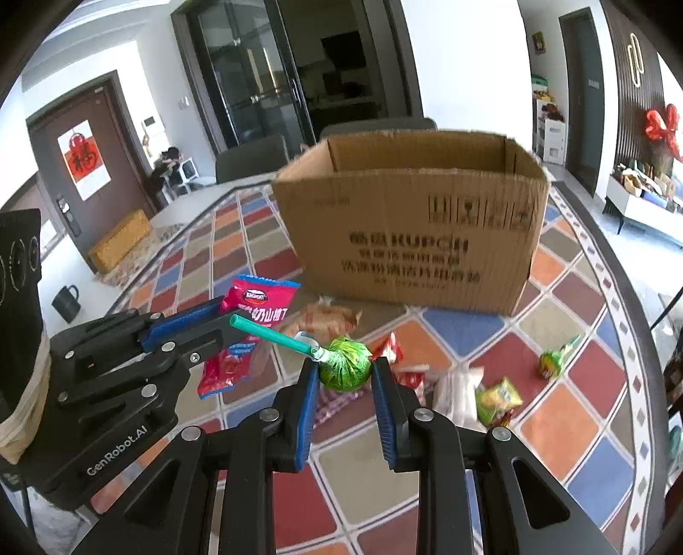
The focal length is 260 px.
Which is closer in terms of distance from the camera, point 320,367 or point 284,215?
point 320,367

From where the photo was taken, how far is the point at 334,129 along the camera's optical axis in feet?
2.23

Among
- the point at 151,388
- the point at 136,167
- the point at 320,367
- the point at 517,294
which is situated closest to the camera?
the point at 151,388

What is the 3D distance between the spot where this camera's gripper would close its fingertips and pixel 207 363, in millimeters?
81

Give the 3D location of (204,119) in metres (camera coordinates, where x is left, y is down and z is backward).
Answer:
(1.039, -1.289, -1.422)

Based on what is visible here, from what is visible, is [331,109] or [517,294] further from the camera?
[331,109]

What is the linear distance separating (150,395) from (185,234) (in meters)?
0.66

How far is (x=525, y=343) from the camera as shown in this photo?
206 millimetres

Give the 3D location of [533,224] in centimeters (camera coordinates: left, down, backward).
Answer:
(-14.0, -5.2, -15.5)

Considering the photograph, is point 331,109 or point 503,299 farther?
point 331,109

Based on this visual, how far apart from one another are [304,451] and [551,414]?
0.689 ft

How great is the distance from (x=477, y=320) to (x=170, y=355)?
25.3 cm

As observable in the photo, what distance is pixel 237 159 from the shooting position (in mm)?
893

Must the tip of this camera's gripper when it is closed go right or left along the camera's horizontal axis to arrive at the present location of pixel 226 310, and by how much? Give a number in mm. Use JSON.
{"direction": "left", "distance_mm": 62}

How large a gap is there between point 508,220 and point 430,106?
1.27m

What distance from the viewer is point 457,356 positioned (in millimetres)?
218

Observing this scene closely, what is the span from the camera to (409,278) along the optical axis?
0.790ft

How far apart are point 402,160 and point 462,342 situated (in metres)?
0.22

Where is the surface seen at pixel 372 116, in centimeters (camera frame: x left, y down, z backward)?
(-33.4, -215.7, -266.7)

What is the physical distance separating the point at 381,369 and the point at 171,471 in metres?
0.09

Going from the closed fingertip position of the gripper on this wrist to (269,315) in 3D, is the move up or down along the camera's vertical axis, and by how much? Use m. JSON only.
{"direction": "up", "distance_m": 0.024}

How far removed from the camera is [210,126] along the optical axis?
1.47m

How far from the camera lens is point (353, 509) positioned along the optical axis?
5.67 inches

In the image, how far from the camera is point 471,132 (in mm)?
231

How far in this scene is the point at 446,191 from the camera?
16.7 cm

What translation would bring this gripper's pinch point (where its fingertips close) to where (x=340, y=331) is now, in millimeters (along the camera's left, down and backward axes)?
(5, -5, -89)

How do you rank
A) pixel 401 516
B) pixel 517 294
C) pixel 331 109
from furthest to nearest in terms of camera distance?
1. pixel 331 109
2. pixel 517 294
3. pixel 401 516
